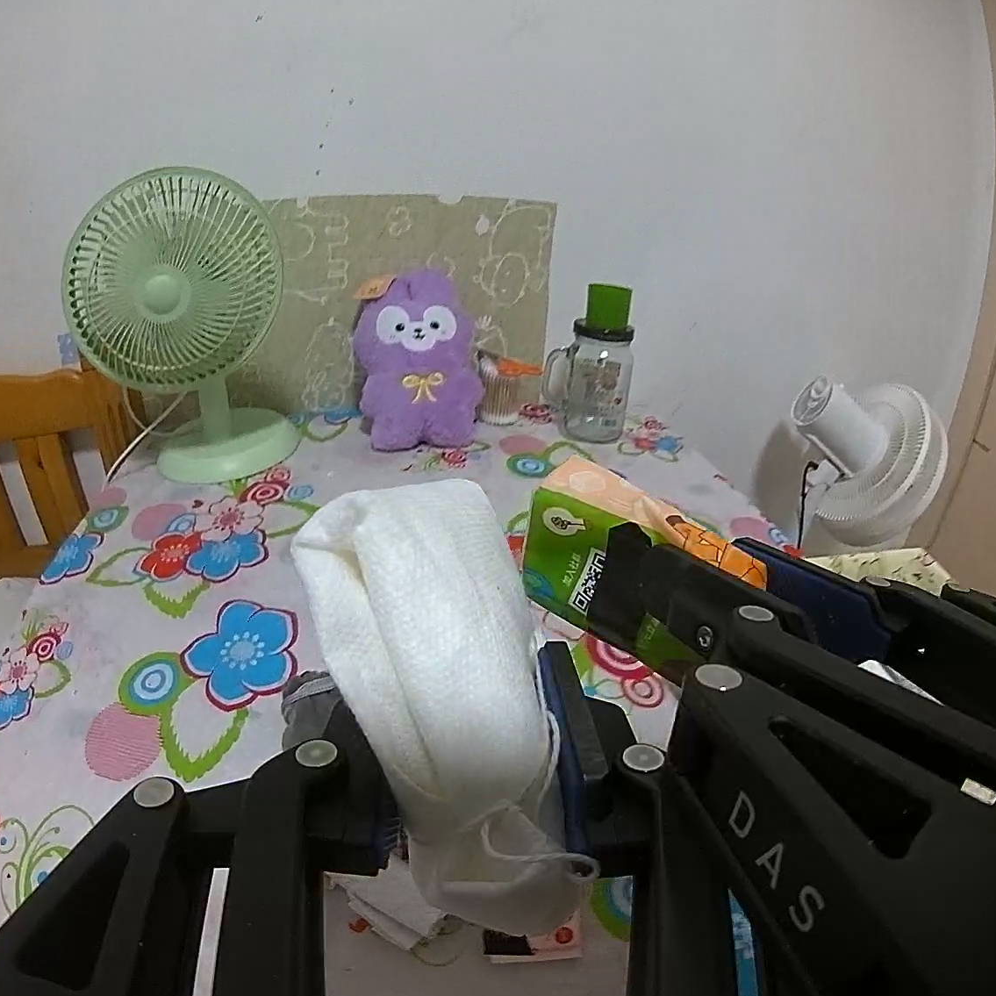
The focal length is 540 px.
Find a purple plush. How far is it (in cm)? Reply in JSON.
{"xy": [421, 392], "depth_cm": 58.2}
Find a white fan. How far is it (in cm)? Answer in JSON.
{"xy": [884, 444], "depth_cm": 67.4}
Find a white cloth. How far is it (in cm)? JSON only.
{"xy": [421, 614], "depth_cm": 7.8}
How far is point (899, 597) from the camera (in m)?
0.096
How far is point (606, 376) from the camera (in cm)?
60.5
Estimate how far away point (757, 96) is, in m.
0.547
